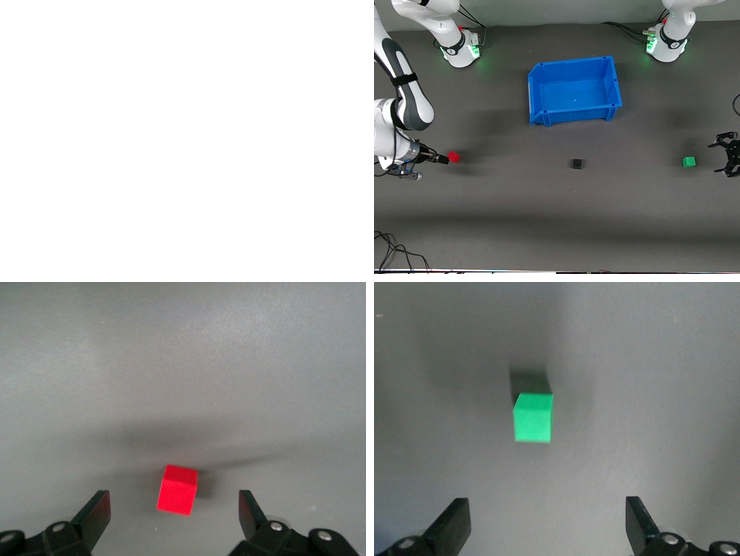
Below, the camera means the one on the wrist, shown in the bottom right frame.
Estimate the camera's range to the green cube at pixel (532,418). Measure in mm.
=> around 249mm
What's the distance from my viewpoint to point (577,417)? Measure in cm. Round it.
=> around 28cm
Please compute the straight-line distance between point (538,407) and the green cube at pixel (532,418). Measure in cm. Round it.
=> around 1cm
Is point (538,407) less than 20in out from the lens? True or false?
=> true
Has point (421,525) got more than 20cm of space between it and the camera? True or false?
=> true
